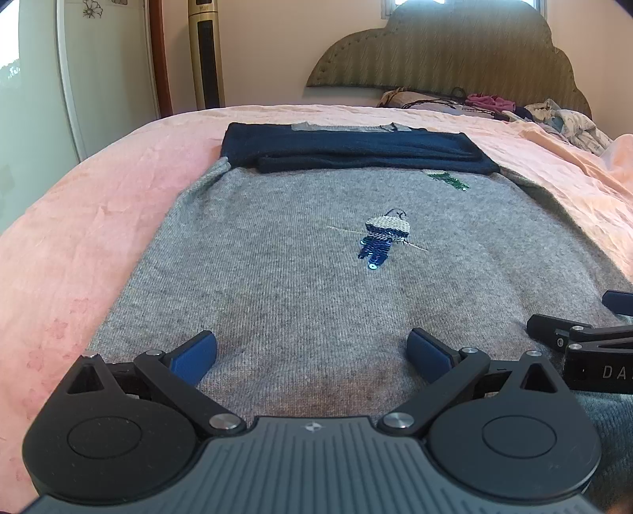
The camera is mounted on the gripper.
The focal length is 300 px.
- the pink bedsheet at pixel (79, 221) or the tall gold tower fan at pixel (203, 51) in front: The pink bedsheet.
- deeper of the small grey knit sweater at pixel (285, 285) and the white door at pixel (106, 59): The white door.
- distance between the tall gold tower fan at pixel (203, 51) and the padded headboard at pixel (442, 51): 1133 mm.
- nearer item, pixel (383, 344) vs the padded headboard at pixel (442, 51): Pixel (383, 344).
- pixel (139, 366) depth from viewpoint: 79 mm.
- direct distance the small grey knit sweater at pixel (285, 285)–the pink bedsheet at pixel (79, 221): 253 mm.
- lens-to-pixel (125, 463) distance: 40 mm.
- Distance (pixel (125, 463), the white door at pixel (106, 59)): 1271 mm.
